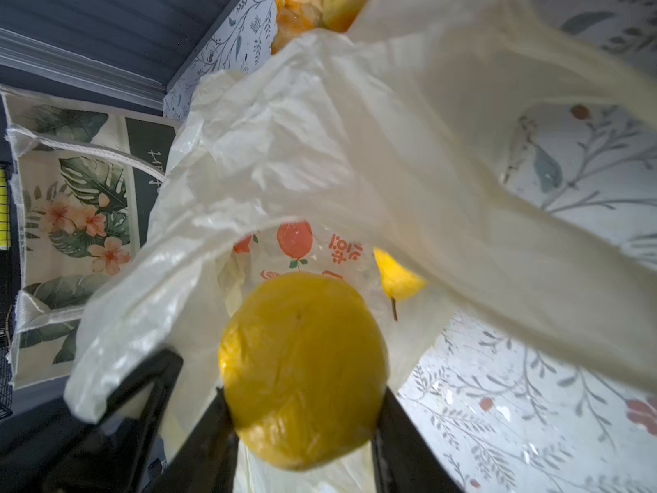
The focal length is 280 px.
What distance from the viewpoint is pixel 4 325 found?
1.247 ft

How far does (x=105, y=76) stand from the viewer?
579mm

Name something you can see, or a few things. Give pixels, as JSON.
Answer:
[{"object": "plastic bag", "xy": [353, 149]}]

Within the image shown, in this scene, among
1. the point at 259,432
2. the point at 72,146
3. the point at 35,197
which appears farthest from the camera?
the point at 72,146

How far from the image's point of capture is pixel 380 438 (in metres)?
0.084

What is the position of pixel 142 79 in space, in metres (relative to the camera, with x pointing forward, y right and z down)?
(0.629, -0.452, -0.379)

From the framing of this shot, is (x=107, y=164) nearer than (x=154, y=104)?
Yes

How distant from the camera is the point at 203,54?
1.592ft

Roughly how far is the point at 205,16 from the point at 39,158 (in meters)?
0.393

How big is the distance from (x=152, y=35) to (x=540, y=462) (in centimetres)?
77.9

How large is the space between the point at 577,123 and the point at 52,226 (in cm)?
43.5

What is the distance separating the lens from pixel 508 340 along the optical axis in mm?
203

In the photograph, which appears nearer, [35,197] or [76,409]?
[76,409]

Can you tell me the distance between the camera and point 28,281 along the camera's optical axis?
23.6 centimetres

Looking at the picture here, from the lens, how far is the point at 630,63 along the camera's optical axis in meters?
0.161

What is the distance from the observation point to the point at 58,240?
10.20 inches

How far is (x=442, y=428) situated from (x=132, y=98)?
84.6 centimetres

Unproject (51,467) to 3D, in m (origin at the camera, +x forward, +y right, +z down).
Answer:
(0.110, -0.117, 0.088)
